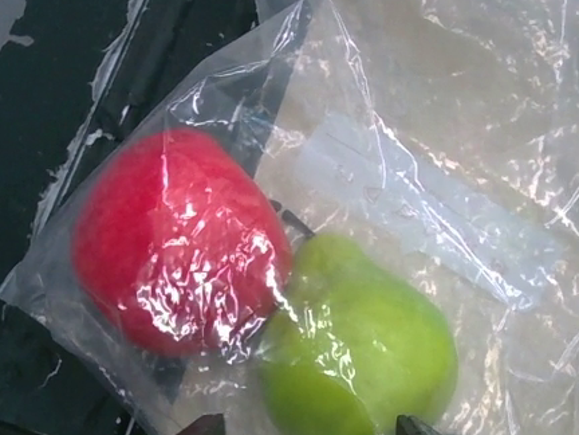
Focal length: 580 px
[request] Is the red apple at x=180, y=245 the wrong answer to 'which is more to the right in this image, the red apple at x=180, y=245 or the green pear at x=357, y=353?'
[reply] yes
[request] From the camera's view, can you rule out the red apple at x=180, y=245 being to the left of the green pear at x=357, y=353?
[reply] no
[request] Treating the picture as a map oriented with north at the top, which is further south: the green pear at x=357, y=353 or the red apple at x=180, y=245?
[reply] the green pear
